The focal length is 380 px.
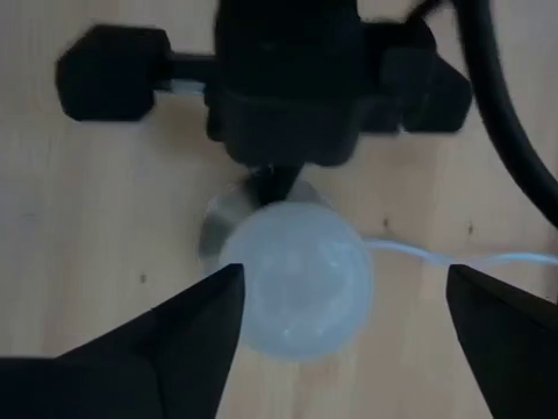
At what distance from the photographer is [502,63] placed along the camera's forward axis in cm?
27.9

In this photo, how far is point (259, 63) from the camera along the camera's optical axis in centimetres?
11.3

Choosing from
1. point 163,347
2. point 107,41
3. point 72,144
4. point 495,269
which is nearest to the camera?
point 163,347

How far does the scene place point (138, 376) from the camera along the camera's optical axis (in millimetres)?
55

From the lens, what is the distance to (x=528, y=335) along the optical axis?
0.222 ft

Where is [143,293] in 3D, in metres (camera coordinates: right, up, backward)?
(-0.091, -0.057, -0.261)

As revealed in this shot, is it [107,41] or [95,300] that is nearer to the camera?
[107,41]

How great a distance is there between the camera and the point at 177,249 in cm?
26.2

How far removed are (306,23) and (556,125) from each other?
0.272 m

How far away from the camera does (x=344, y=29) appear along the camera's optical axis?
119 mm

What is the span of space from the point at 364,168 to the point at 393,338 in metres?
0.131

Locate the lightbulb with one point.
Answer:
[295, 279]

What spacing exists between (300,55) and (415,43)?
37 millimetres

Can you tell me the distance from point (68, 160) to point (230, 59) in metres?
0.185

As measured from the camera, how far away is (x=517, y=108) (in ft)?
0.926

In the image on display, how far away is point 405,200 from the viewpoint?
27.6 centimetres

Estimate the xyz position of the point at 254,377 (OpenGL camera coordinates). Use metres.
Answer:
(-0.017, -0.121, -0.272)

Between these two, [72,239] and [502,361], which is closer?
[502,361]
